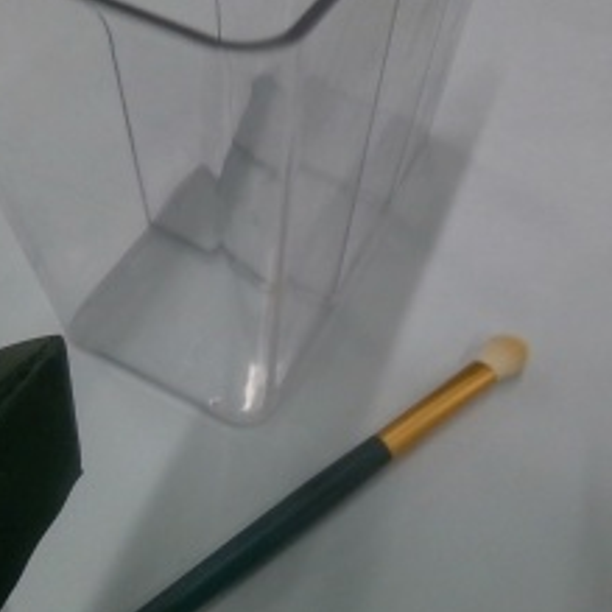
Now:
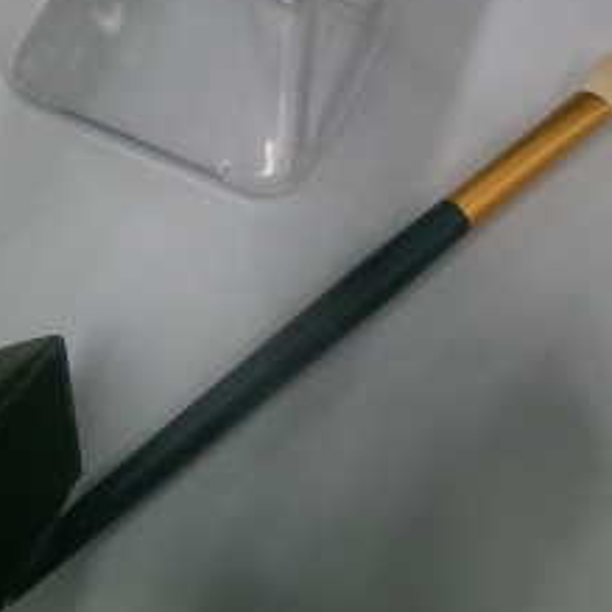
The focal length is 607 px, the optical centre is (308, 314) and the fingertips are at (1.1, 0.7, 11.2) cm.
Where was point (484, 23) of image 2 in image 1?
[408, 309]
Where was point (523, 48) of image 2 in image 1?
[436, 328]
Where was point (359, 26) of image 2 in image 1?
[317, 306]
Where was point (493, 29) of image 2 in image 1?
[414, 313]
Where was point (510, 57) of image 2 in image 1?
[426, 333]
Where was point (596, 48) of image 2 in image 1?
[488, 330]
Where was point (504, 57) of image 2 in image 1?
[422, 333]
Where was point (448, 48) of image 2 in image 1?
[382, 325]
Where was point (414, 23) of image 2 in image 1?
[358, 306]
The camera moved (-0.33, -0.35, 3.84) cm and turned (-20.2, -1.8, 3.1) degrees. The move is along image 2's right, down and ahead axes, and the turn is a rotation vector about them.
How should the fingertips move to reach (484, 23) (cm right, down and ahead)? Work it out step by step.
Same point in image 1: (408, 309)
Lens distortion: small
Without the rotation = (408, 309) rotated by (20.2, 1.8, -3.1) degrees = (429, 78)
Parallax in x = 429 - 484 = -55 px
Pixels from centre = 429 - 308 = 121 px
Depth = (focal length × move right - pixels from centre × move ahead) / parallax = (607 × (-0.33) - 121 × 3.84) / (-55) = (-200.31 - 464.64) / (-55) = -664.95 / (-55) = 12.1 cm
Right of the camera = (x - centre x) × depth / focal length = (484 - 308) × 12.1 / 607 = 3.5 cm
Down from the camera = (y - centre y) × depth / focal length = (23 - 314) × 12.1 / 607 = -5.8 cm
Offset = (right, down, depth) - fingertips = (3.5, -5.8, 12.1) - (1.1, 0.7, 11.2) = (2.4, -6.5, 0.9) cm
Would the fingertips close on that exact spot? no
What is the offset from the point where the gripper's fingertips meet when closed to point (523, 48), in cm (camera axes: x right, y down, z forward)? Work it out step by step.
Same point in image 1: (436, 328)
Lens distortion: small
Without the rotation = (436, 328) rotated by (20.2, 1.8, -3.1) degrees = (459, 98)
Parallax in x = 459 - 523 = -64 px
Pixels from centre = 459 - 308 = 151 px
Depth = (focal length × move right - pixels from centre × move ahead) / parallax = (607 × (-0.33) - 151 × 3.84) / (-64) = (-200.31 - 579.84) / (-64) = -780.15 / (-64) = 12.2 cm
Right of the camera = (x - centre x) × depth / focal length = (523 - 308) × 12.2 / 607 = 4.3 cm
Down from the camera = (y - centre y) × depth / focal length = (48 - 314) × 12.2 / 607 = -5.3 cm
Offset = (right, down, depth) - fingertips = (4.3, -5.3, 12.2) - (1.1, 0.7, 11.2) = (3.2, -6.0, 1.0) cm
Would the fingertips close on that exact spot? no
